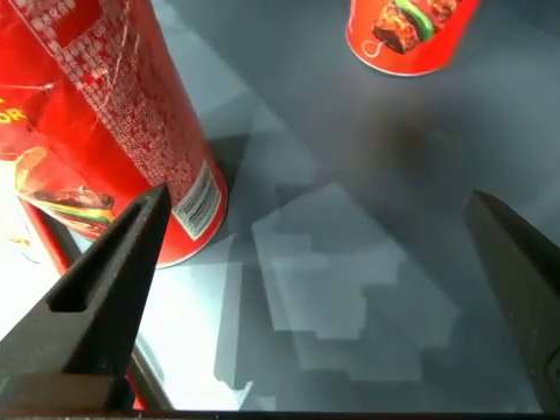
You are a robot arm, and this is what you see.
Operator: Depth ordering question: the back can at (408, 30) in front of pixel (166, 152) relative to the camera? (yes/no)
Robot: No.
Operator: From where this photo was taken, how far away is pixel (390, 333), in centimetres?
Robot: About 16.9 centimetres.
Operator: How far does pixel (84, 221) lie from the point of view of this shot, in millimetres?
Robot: About 130 millimetres.
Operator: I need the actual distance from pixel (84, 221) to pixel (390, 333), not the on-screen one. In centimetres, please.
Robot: About 13.3 centimetres.
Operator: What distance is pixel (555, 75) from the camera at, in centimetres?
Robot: About 23.5 centimetres.
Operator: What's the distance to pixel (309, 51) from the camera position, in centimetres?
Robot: About 24.9 centimetres.
